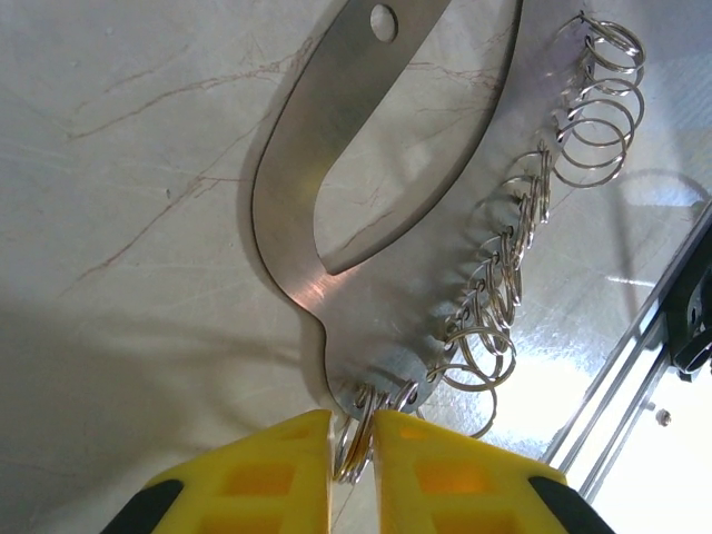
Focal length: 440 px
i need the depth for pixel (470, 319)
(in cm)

12.9 cm

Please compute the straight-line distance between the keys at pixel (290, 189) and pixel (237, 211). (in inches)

0.5 in

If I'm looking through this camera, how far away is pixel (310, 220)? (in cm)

9.4 cm

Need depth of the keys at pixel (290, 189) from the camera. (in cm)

9.0 cm

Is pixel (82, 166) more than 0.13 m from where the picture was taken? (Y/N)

N

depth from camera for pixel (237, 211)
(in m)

0.084 m

